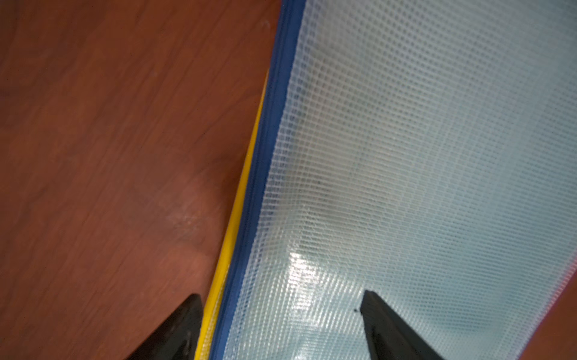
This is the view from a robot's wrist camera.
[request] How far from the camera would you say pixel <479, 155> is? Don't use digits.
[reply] Twelve centimetres
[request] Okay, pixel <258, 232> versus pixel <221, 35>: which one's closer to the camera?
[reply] Pixel <221, 35>
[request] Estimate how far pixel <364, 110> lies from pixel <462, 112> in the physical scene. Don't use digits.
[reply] Five centimetres
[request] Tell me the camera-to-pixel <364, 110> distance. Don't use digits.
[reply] Ten centimetres
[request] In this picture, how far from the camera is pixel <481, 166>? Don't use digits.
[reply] Twelve centimetres
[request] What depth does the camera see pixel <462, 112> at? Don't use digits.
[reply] Eleven centimetres
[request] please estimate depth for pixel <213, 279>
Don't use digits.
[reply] Twelve centimetres
